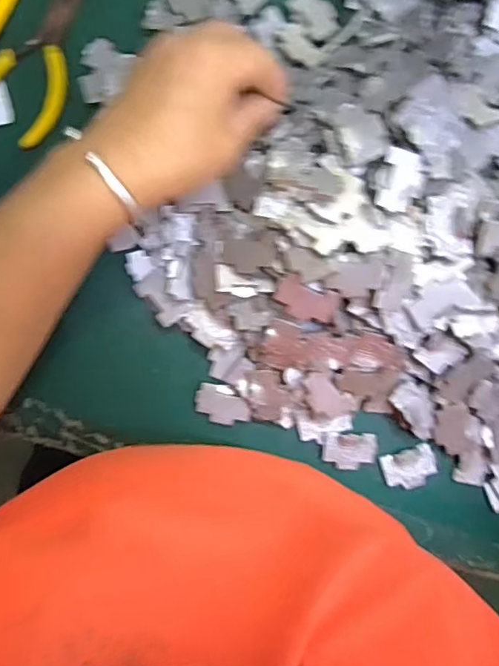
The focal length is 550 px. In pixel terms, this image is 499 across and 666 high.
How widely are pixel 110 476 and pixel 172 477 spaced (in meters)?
0.029

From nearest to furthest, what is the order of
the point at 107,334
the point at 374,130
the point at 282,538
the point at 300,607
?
the point at 300,607 < the point at 282,538 < the point at 374,130 < the point at 107,334

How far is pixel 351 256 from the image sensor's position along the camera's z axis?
1.056ft

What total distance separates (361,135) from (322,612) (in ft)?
0.818

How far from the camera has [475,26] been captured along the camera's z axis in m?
0.360

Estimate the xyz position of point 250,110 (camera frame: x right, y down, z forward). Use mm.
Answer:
(0, -123, 301)

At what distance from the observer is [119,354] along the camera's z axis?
1.189ft

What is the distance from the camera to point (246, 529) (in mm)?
242

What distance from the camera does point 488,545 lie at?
393 mm

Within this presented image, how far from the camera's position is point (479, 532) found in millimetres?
393

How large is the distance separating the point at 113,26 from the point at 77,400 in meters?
0.248

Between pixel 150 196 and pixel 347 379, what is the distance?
0.171 meters

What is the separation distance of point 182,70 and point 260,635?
238 millimetres

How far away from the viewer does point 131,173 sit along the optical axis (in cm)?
26.0

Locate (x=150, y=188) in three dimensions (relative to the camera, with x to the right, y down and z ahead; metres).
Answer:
(-0.049, -0.071, 0.266)

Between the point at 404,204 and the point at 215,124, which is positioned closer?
the point at 215,124

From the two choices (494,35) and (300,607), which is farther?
(494,35)

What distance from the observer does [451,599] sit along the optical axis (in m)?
0.269

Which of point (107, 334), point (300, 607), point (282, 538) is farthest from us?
point (107, 334)

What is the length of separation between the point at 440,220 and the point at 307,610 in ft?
0.739

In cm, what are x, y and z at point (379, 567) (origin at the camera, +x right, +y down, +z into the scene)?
(6.1, 11.0, 26.4)

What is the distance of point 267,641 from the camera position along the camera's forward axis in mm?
191

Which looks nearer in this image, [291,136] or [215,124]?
[215,124]
